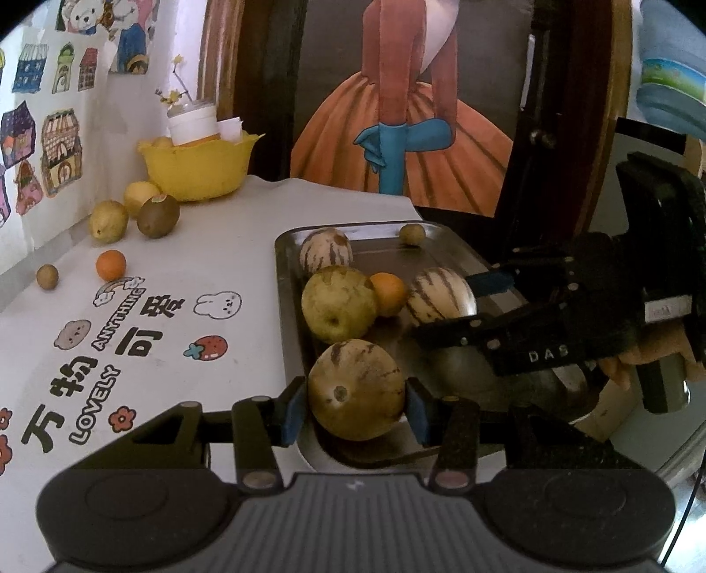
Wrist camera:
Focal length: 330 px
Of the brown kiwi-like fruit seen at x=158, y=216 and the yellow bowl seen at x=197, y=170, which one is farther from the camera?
the yellow bowl
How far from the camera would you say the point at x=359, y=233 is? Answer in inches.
14.8 inches
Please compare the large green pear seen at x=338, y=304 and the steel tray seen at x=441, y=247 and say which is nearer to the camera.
the large green pear
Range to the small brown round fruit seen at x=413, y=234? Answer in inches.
14.0 inches
